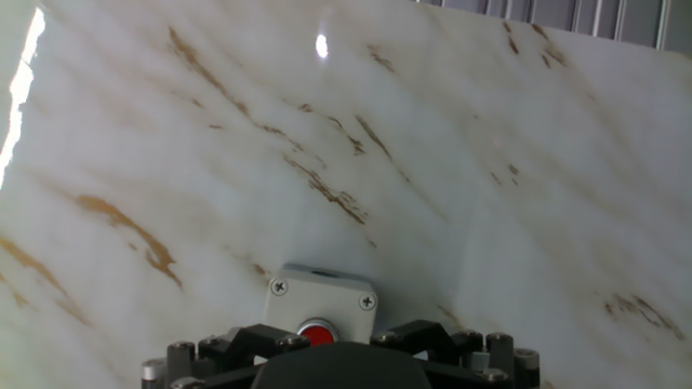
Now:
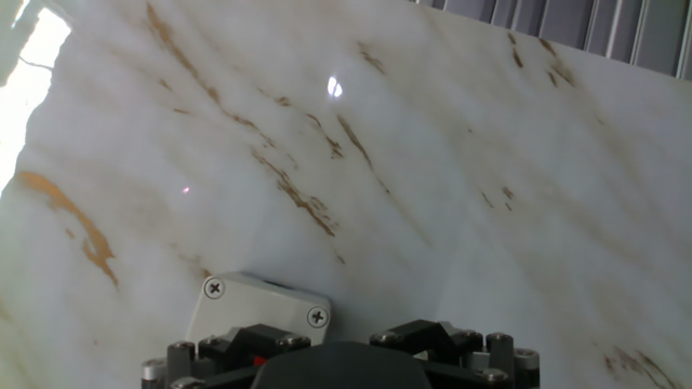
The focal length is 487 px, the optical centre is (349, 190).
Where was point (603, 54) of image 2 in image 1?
[590, 33]
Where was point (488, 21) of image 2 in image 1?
[483, 12]
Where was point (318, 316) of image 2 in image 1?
[367, 300]
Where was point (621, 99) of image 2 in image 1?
[608, 75]
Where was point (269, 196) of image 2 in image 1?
[304, 195]
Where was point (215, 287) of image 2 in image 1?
[280, 286]
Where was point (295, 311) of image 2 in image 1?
[350, 299]
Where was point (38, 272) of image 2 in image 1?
[110, 283]
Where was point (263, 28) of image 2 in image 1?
[279, 41]
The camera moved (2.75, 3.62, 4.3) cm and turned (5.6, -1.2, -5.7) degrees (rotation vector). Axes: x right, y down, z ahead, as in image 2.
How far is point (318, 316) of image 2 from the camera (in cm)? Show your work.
Same point in image 1: (367, 300)
Lens distortion: small
Corrected for the turn = (367, 300) rotated by (-5.6, 1.2, 5.7) degrees = (364, 353)
Parallax in x = 364 - 318 = 46 px
Pixels from centre = 364 - 349 = 15 px
Depth = (focal length × move right - pixels from centre × move ahead) / parallax = (487 × 2.75 - 15 × 4.3) / 46 = (1339.25 - 64.5) / 46 = 1274.75 / 46 = 27.7 cm
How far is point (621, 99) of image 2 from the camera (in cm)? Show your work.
Same point in image 1: (608, 75)
Lens distortion: small
Corrected for the turn = (608, 75) rotated by (-5.6, 1.2, 5.7) degrees = (625, 150)
Parallax in y = 150 - 99 = 51 px
Pixels from centre = 150 - 190 = -40 px
Depth = (focal length × move down - pixels from centre × move ahead) / parallax = (487 × 3.62 - (-40) × 4.3) / 51 = (1762.94 - (-172)) / 51 = 1934.94 / 51 = 37.9 cm
